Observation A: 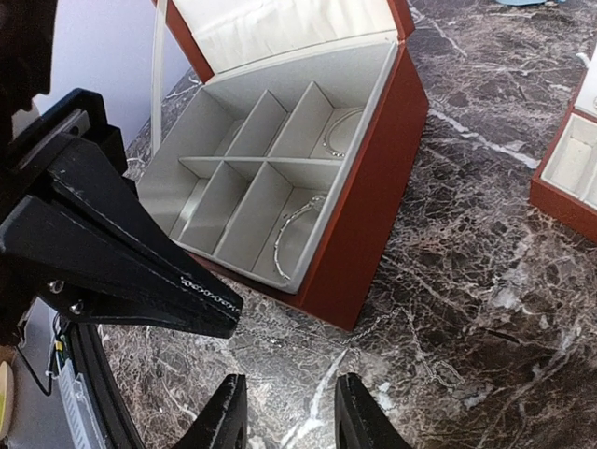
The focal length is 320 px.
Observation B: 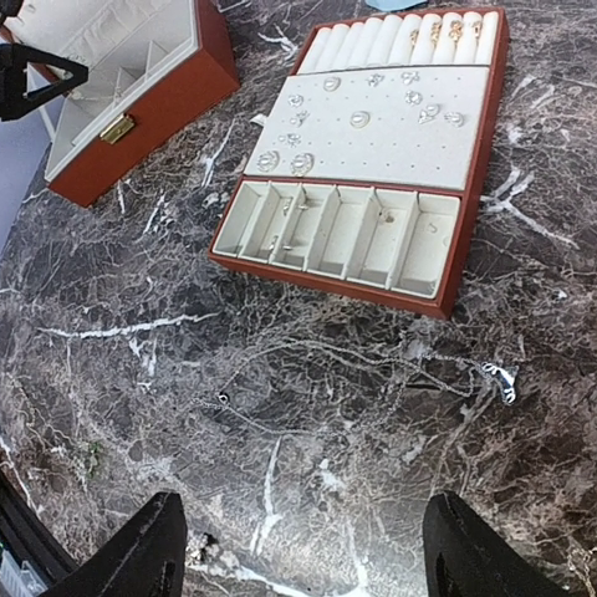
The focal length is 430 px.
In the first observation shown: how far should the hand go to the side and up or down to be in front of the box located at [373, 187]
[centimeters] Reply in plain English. Jog 4.3 centimeters right and 3.5 centimeters up.
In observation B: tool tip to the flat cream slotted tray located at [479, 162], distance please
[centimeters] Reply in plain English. 18.9 centimeters.
